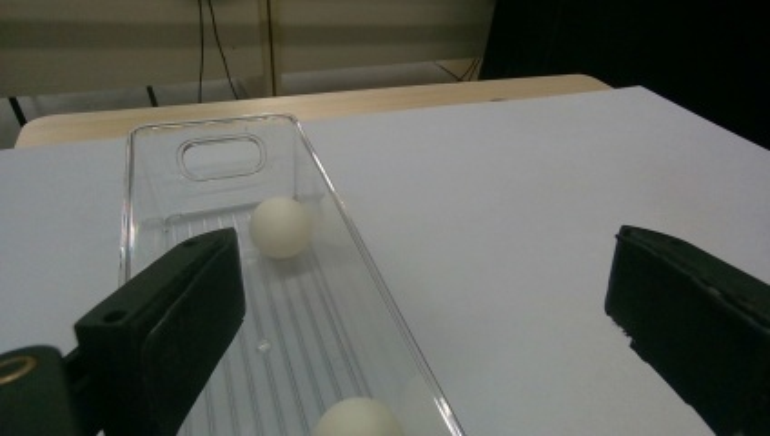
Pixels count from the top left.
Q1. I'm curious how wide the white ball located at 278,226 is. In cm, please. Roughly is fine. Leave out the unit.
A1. 4

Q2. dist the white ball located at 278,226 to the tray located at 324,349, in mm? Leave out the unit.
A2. 78

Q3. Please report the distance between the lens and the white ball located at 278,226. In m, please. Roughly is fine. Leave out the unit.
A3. 0.24

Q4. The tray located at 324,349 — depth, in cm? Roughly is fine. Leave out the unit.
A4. 22

